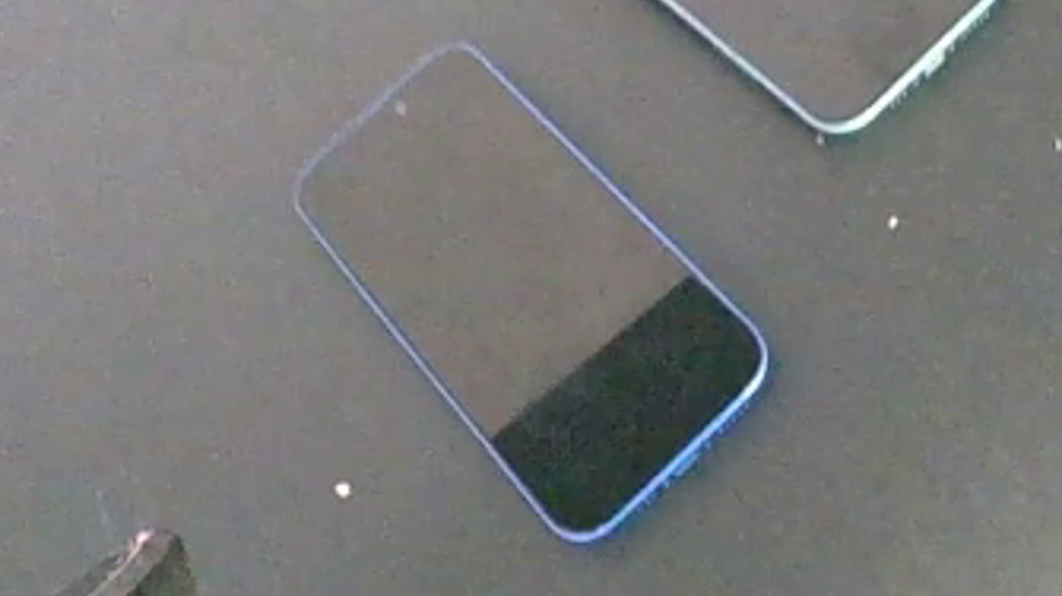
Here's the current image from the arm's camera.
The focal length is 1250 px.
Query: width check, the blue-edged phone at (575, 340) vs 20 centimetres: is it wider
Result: No
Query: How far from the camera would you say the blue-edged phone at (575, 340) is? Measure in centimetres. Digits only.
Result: 33.2
